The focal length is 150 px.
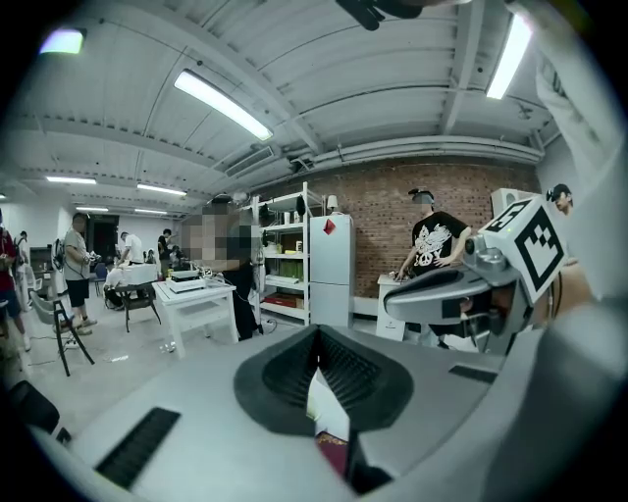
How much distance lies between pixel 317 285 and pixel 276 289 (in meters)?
1.309

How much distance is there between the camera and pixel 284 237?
2802 mm

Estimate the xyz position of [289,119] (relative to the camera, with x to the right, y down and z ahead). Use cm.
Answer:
(-29.7, -161.6, 143.1)

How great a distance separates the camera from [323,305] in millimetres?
1854

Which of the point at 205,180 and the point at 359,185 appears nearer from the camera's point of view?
the point at 359,185

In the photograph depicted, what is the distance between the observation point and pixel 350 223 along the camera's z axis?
175.0 centimetres

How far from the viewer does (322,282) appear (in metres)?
1.851

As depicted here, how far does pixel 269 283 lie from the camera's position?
2247mm

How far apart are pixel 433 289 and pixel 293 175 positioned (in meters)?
2.905

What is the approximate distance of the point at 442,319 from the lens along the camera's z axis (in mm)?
105

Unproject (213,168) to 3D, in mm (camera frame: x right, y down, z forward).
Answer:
(-1995, -1652, 2360)

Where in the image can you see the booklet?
[332,454]

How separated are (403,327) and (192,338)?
2.602 metres

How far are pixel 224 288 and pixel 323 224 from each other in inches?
51.15

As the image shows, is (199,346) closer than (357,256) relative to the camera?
Yes

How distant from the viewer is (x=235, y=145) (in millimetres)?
2056

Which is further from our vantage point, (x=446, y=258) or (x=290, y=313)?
(x=290, y=313)

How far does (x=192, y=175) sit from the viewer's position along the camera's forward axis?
2.670 meters
